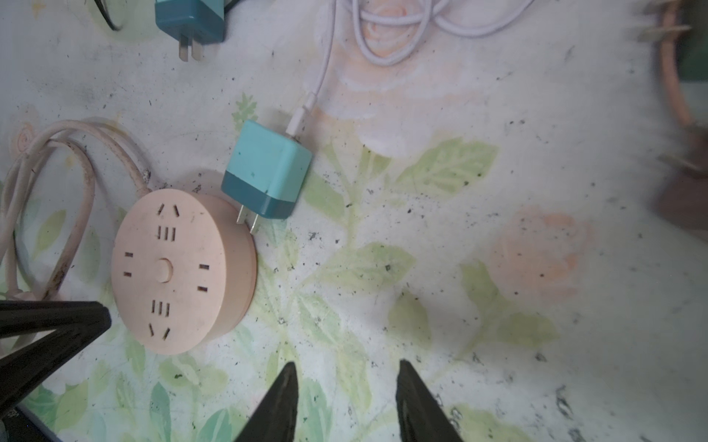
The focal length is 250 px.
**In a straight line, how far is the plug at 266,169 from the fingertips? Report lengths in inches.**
4 inches

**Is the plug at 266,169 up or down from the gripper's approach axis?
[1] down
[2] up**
[2]

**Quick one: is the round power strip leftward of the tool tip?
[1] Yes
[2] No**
[1]

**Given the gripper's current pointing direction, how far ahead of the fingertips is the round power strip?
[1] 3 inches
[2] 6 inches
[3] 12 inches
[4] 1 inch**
[1]

